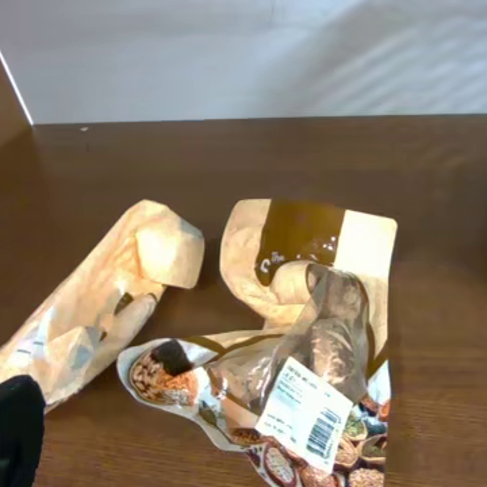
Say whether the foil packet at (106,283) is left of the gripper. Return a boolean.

True

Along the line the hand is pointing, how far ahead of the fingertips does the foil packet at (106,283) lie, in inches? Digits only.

8.0

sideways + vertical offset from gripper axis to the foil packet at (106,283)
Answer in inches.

5.3 to the left / 3.7 down

